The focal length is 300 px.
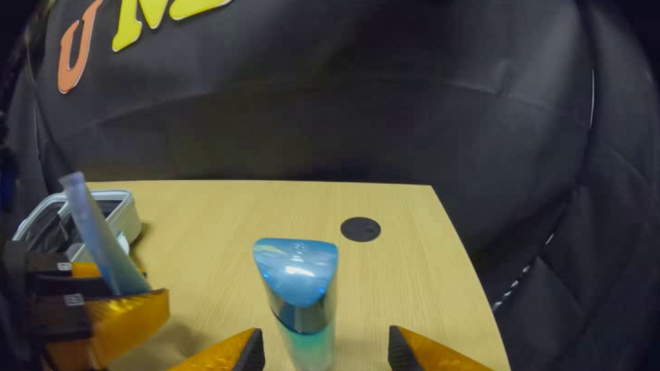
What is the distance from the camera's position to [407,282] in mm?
307

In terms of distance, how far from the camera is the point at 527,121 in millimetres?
444

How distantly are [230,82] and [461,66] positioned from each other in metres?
0.405

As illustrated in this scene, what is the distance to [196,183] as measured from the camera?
1.801 feet

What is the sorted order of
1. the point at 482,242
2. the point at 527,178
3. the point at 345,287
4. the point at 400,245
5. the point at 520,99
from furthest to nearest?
the point at 482,242, the point at 527,178, the point at 520,99, the point at 400,245, the point at 345,287

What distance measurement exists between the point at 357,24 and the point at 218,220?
42.2cm

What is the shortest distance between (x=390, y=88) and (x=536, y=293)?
0.710 meters

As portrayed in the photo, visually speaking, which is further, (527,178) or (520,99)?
(527,178)

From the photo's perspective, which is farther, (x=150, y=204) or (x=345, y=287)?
(x=150, y=204)

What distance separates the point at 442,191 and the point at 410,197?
96 millimetres

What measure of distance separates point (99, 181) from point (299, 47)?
27.30 inches

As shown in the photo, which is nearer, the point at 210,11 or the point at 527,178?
the point at 210,11

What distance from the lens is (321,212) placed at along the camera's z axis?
444 mm

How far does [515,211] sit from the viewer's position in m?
0.537

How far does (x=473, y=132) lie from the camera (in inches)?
18.47

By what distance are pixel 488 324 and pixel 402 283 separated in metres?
0.117

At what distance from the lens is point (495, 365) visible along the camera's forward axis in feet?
0.627

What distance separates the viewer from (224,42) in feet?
1.396

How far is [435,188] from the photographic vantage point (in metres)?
0.533

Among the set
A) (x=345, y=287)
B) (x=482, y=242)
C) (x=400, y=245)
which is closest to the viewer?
(x=345, y=287)

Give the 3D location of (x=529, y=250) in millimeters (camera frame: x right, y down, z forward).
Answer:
(521, 183, 592)

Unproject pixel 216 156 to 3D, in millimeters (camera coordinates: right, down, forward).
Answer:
(-231, -69, 545)

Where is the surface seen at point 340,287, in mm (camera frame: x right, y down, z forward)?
(12, 130, 302)
